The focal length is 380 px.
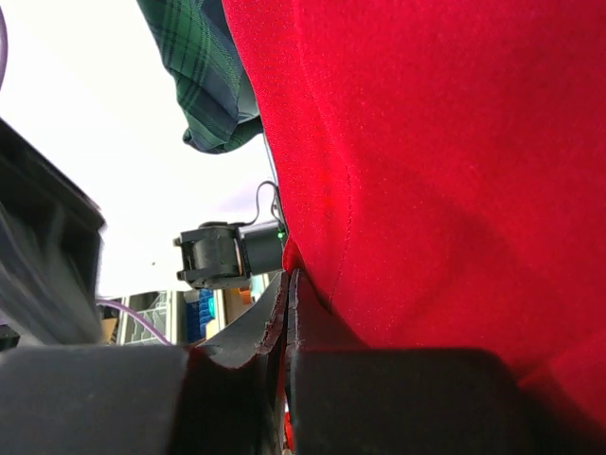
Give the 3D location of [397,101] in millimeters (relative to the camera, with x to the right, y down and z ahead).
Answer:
(21, -29, 85)

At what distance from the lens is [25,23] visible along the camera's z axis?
52.2 cm

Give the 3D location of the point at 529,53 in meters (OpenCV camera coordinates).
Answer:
(0.042, -0.033, 0.069)

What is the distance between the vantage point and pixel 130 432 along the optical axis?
0.097 ft

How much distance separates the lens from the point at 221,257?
19.30 inches

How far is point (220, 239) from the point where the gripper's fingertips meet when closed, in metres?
0.371

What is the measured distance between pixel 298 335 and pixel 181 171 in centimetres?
73.3

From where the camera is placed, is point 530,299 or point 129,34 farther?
point 129,34

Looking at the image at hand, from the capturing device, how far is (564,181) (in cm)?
7.3

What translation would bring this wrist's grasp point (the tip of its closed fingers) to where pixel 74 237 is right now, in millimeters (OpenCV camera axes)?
(-111, -16, 38)

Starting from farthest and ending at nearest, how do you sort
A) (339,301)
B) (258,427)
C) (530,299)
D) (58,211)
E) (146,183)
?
(146,183) > (58,211) > (339,301) > (530,299) > (258,427)

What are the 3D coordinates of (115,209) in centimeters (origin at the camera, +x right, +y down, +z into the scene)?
(-40.4, -4.3, 79.3)

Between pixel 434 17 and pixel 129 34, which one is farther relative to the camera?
pixel 129 34

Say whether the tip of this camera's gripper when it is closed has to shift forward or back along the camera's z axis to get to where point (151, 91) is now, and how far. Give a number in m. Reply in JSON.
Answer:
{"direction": "forward", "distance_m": 0.479}

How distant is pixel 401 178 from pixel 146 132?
685mm

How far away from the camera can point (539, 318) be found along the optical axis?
8.2 cm

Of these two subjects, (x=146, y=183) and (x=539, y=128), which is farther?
(x=146, y=183)

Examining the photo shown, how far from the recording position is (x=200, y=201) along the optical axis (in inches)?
32.50

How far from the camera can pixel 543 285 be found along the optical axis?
8.0 cm

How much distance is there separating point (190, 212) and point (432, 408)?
0.860 meters

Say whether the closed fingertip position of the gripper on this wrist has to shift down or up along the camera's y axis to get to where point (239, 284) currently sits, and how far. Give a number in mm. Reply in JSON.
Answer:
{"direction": "down", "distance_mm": 56}

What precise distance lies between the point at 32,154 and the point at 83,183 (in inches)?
24.64

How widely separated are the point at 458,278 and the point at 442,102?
0.043 m

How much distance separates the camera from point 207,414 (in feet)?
0.140

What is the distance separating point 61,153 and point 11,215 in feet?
1.988

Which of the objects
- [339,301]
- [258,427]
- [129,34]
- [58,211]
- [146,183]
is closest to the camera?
[258,427]

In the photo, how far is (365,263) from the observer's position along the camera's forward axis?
0.360ft
